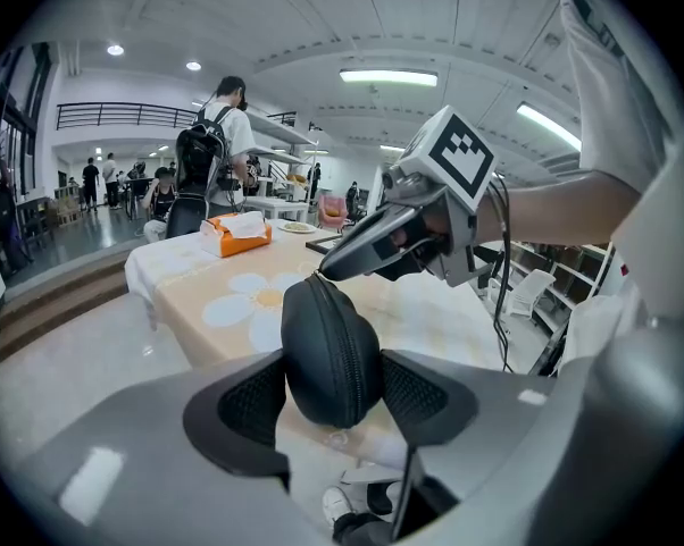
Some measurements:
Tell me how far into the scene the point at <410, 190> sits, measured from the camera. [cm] 14.4 cm
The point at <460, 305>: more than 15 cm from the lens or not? Yes
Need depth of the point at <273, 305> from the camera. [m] 0.229 m
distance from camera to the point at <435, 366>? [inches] 3.0 in
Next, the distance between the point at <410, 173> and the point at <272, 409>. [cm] 22.0 cm
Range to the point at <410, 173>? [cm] 14.7 cm
